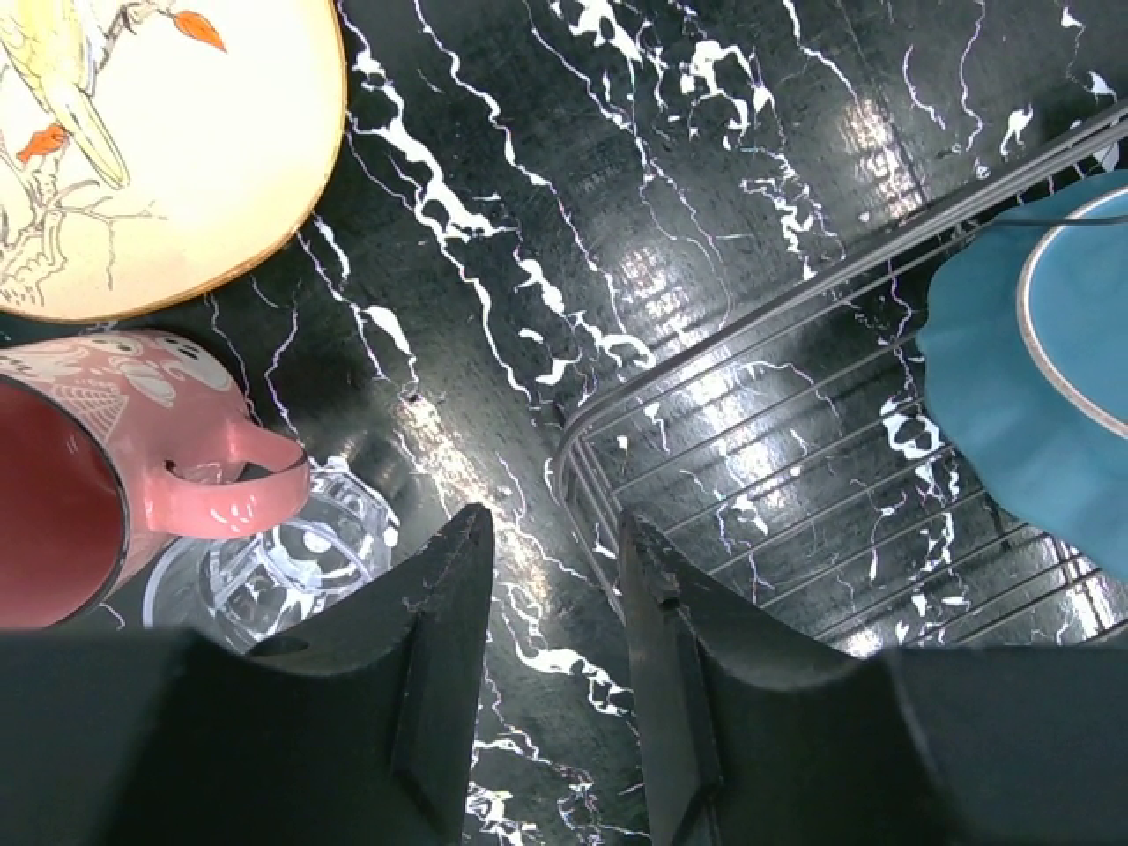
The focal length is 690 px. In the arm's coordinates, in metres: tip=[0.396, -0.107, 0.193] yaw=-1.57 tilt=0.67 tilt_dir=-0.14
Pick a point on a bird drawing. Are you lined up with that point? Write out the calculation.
Bird drawing: pixel (53, 39)
Spot straight below the gripper: (520, 393)
Gap right in the picture ≈ -0.181 m
Gap up in the picture ≈ 0.141 m
Picture right, in the arm's axes = (cos(yaw), sin(yaw)) = (cos(-1.57), sin(-1.57)) = (0.001, -1.000)
Picture up, in the arm's axes = (-sin(yaw), cos(yaw)) = (1.000, 0.001)
Move = gap right * picture right + gap up * picture up = -0.181 * (0.001, -1.000) + 0.141 * (1.000, 0.001) = (0.141, 0.181) m
New position = tip + move = (0.396, -0.107) + (0.141, 0.181) = (0.537, 0.074) m
Distance to move = sqrt(0.141^2 + 0.181^2) = 0.229 m
Lined up (within 0.02 m)? 0.229 >= 0.02, so no
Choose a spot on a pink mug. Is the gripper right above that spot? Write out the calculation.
Pink mug: pixel (131, 439)
Spot straight below the gripper: (520, 393)
Gap right in the picture ≈ -0.124 m
Gap up in the picture ≈ 0.002 m
Picture right, in the arm's axes = (cos(yaw), sin(yaw)) = (cos(-1.57), sin(-1.57)) = (0.001, -1.000)
Picture up, in the arm's axes = (-sin(yaw), cos(yaw)) = (1.000, 0.001)
Move = gap right * picture right + gap up * picture up = -0.124 * (0.001, -1.000) + 0.002 * (1.000, 0.001) = (0.002, 0.124) m
New position = tip + move = (0.396, -0.107) + (0.002, 0.124) = (0.398, 0.017) m
Distance to move = sqrt(0.002^2 + 0.124^2) = 0.124 m
Lined up (within 0.02 m)? 0.124 >= 0.02, so no
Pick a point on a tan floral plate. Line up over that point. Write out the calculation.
Tan floral plate: pixel (170, 127)
Spot straight below the gripper: (520, 393)
Gap right in the picture ≈ -0.142 m
Gap up in the picture ≈ 0.110 m
Picture right, in the arm's axes = (cos(yaw), sin(yaw)) = (cos(-1.57), sin(-1.57)) = (0.001, -1.000)
Picture up, in the arm's axes = (-sin(yaw), cos(yaw)) = (1.000, 0.001)
Move = gap right * picture right + gap up * picture up = -0.142 * (0.001, -1.000) + 0.110 * (1.000, 0.001) = (0.110, 0.142) m
New position = tip + move = (0.396, -0.107) + (0.110, 0.142) = (0.506, 0.035) m
Distance to move = sqrt(0.110^2 + 0.142^2) = 0.180 m
Lined up before moving (within 0.02 m)? 0.180 >= 0.02, so no
